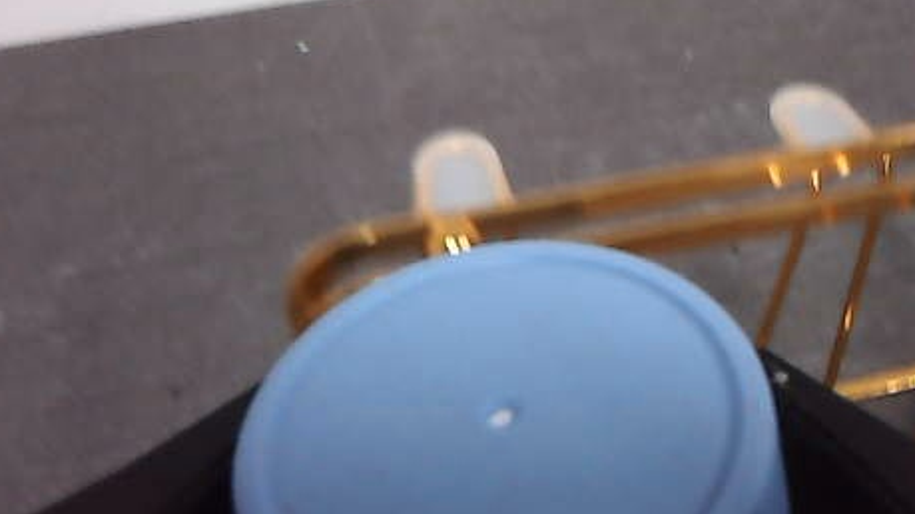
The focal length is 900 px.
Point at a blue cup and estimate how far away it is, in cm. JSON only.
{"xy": [511, 469], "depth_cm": 8.7}
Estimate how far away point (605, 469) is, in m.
0.087
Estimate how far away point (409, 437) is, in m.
0.091
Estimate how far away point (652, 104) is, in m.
0.515
